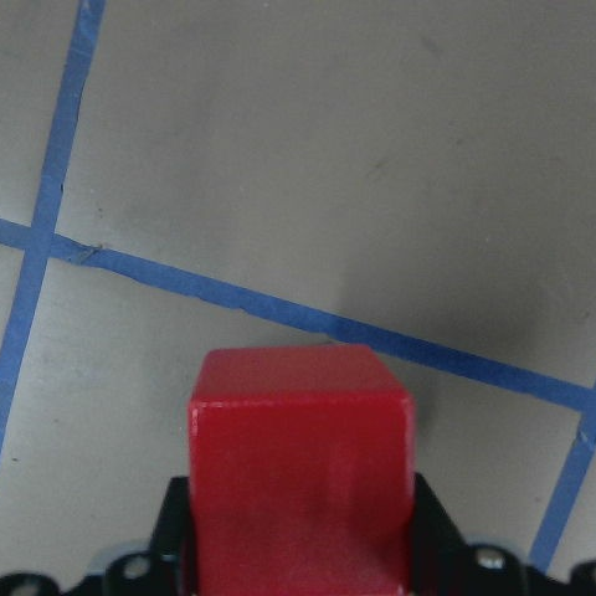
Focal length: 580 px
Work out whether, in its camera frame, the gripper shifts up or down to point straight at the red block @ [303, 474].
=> Up
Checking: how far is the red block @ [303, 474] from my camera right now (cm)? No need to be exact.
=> 14 cm
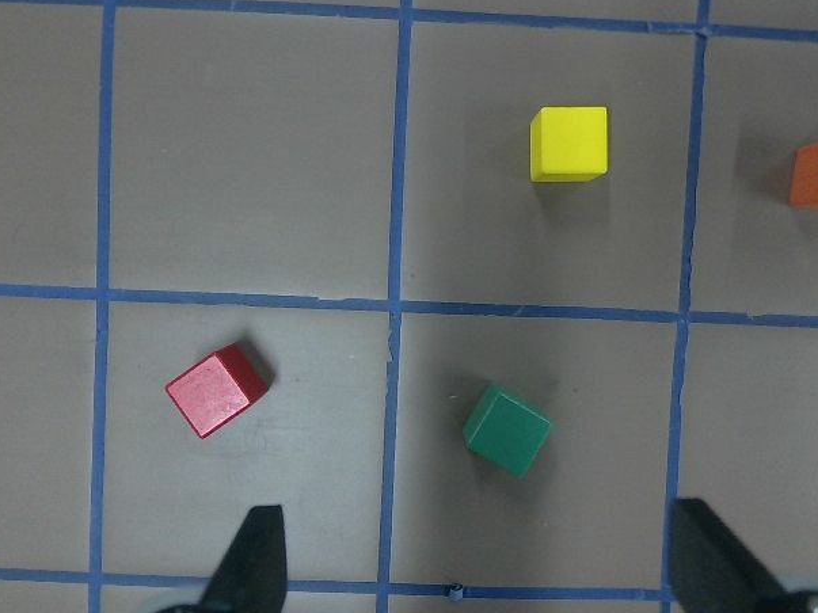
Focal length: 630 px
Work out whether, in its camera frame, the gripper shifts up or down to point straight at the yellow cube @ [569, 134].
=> Up
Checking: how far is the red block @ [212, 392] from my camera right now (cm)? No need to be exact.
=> 47 cm
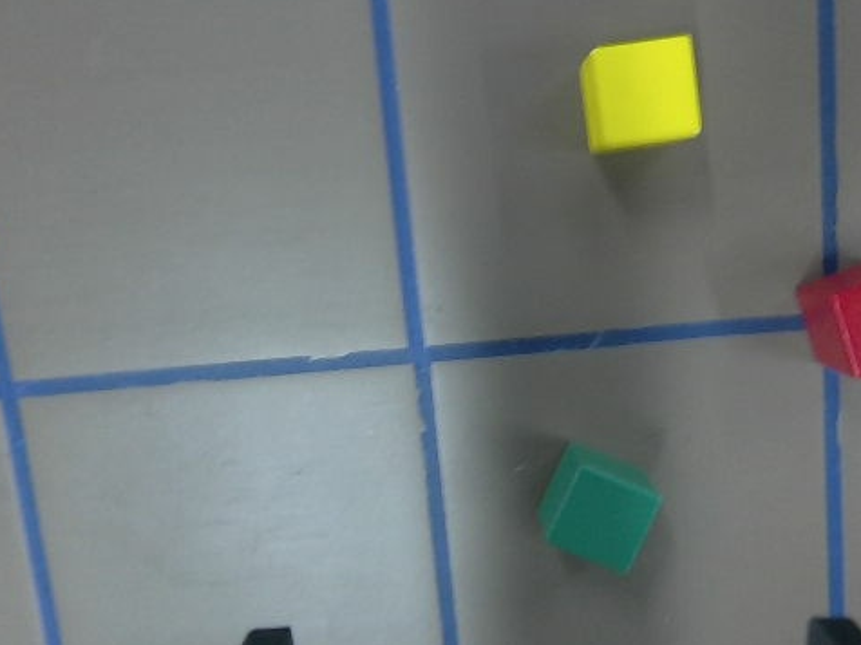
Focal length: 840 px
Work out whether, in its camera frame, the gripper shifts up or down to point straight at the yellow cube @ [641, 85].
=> Up
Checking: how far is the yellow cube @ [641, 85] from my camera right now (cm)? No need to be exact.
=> 42 cm
